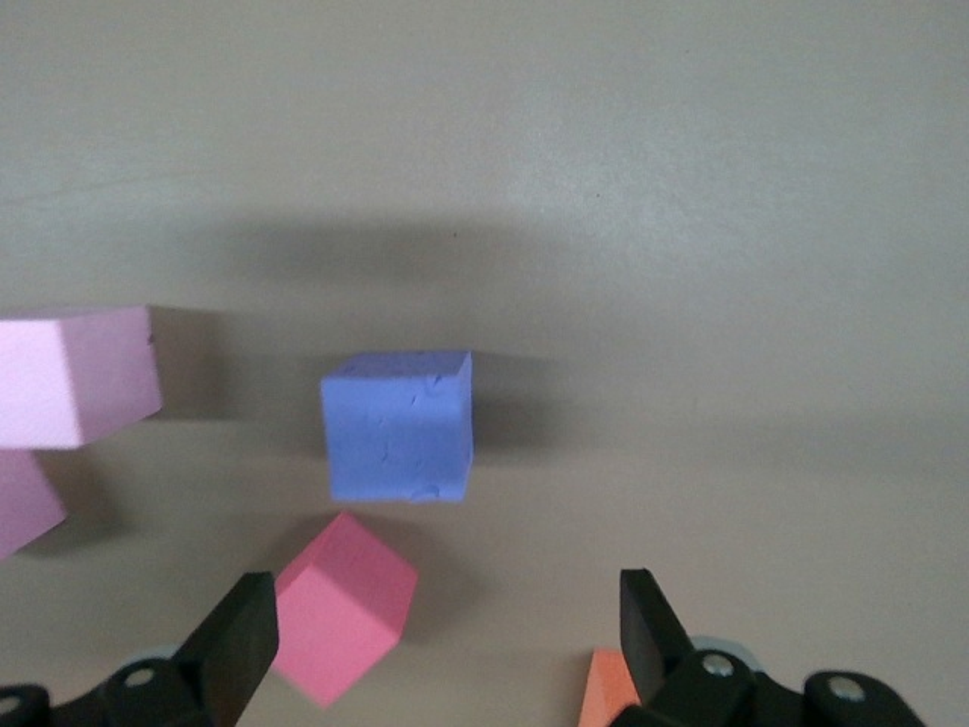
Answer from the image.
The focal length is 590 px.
In the camera image, does the pink block near (344,594) fail to be on the gripper's right? Answer: yes
If the robot must leave behind whichever item appears nearer the top of the photo, which of the orange block near (610,692) or the purple-blue block near (395,408) does it take? Answer: the orange block
A guess about which side of the pink block near (344,594) the orange block near (610,692) is on turned out correct. Which side was guessed, right or left? Answer: right
Which would a vertical shutter slit moving right-to-left across the frame expose first, the orange block near (610,692) or the purple block near (32,508)? Answer: the orange block
Which side of the purple block near (32,508), left or right as the camera sees it, would you poke so that it slides closer to the purple-blue block near (395,408)? Answer: left
Ranking the objects by how close they appear to the image's bottom edge, closest first, does the orange block near (610,692) rank above the purple block near (32,508)? Answer: yes
